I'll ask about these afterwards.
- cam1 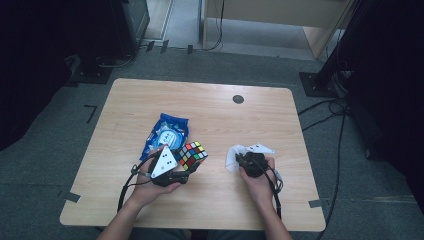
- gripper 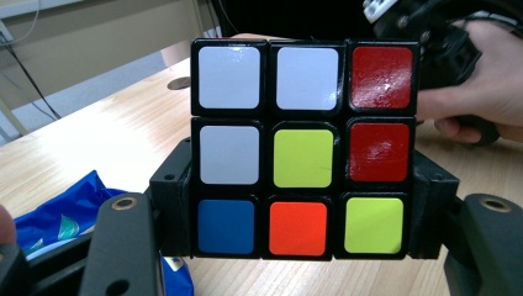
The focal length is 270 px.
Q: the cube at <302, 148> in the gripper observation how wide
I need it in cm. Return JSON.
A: {"estimate_cm": 6.3}
